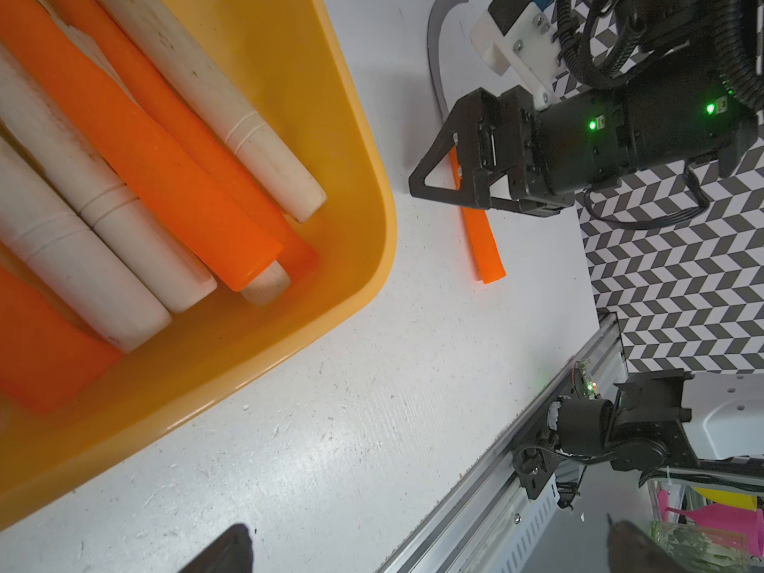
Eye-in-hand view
fingers-to-orange handle at (137,147) vertical offset, tool frame: up: 82 millimetres
fingers-to-orange-handled sickle at (80,10) vertical offset, tool frame: up: 128 millimetres
depth reading for the orange handle at (137,147): 138 millimetres
the orange-handled sickle at (80,10) lateral side relative to the gripper: left
lateral correction for the orange handle at (137,147): left: 102 millimetres
